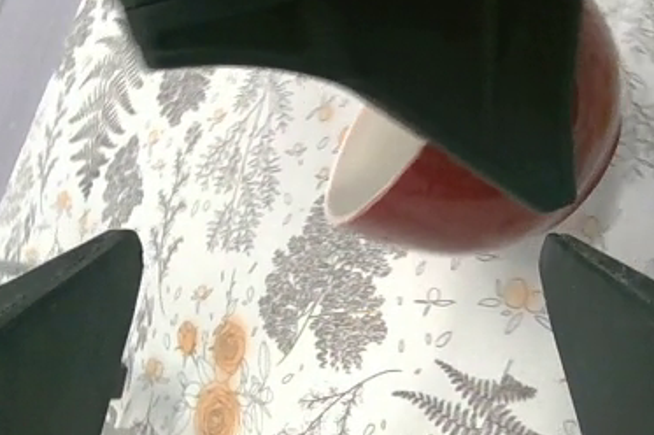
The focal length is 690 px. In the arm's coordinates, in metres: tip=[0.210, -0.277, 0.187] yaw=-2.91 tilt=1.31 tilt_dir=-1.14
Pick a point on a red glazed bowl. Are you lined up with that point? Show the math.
Red glazed bowl: at (400, 193)
Going straight down, the gripper lands at: (593, 330)
Error right in the image ≈ -0.011 m
Error up in the image ≈ 0.025 m
Image right, in the arm's axes = (cos(yaw), sin(yaw)) = (cos(-2.91), sin(-2.91)) = (-0.973, -0.230)
Image up, in the arm's axes = (-sin(yaw), cos(yaw)) = (0.230, -0.973)
Move = error right × image right + error up × image up = -0.011 × (-0.973, -0.230) + 0.025 × (0.230, -0.973) = (0.016, -0.022) m
Target = tip + move = (0.210, -0.277) + (0.016, -0.022) = (0.226, -0.299) m
Distance to move = √(0.016² + (-0.022)²) = 0.027 m
Lined up (within 0.02 m)? 0.027 ≥ 0.02, so no
